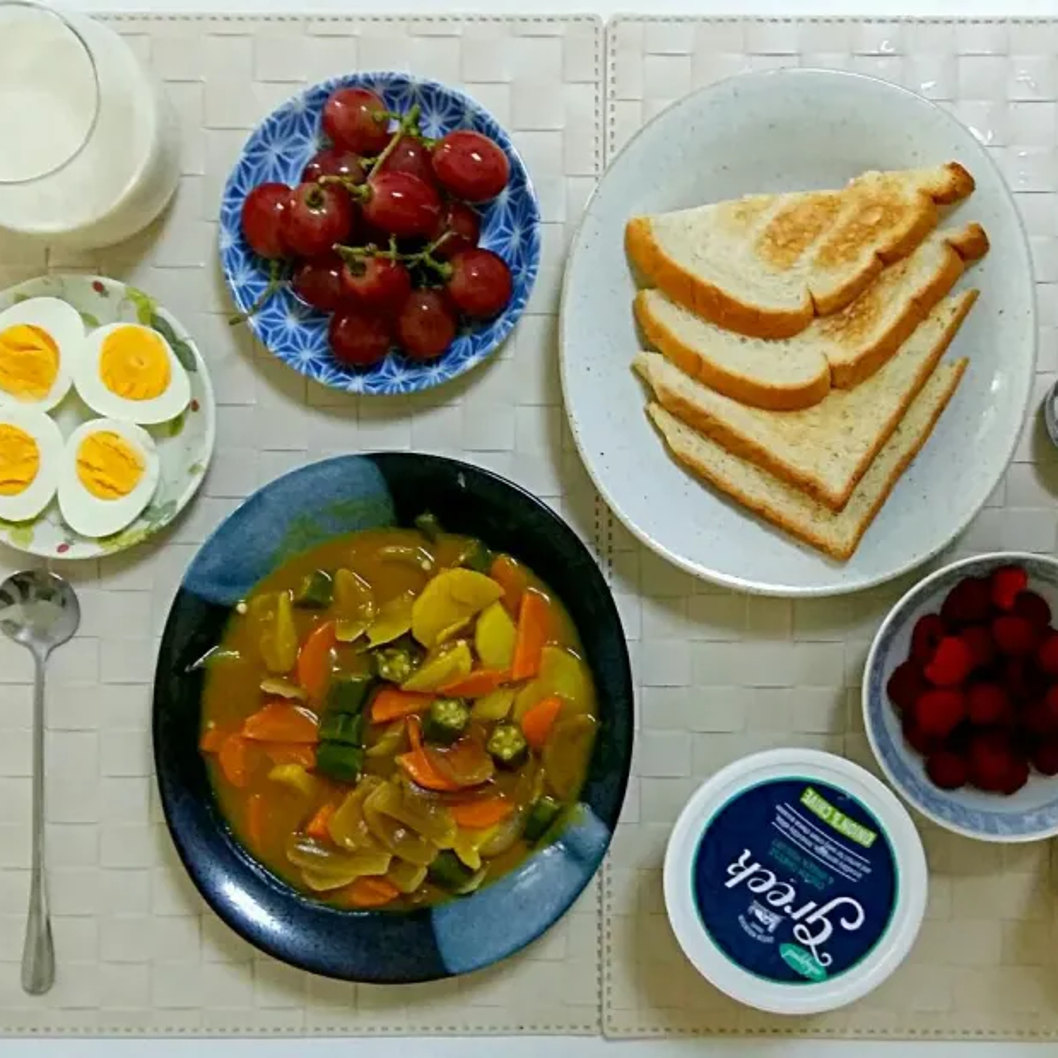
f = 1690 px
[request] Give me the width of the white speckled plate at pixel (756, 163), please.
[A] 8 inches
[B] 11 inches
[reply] [A] 8 inches
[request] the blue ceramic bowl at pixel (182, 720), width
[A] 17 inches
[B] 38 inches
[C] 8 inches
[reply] [C] 8 inches
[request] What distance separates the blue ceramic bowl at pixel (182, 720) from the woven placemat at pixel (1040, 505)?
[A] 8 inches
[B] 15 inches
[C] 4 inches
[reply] [B] 15 inches
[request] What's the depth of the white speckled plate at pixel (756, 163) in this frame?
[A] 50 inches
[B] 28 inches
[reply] [B] 28 inches
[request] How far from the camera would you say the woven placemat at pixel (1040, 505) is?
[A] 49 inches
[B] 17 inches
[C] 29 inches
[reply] [C] 29 inches
